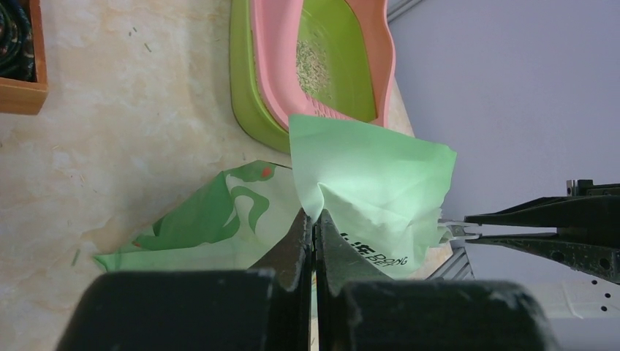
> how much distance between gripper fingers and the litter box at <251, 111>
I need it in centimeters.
Approx. 27.9 centimeters.
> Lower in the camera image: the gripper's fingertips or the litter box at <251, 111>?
The gripper's fingertips.
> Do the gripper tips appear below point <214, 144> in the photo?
Yes.
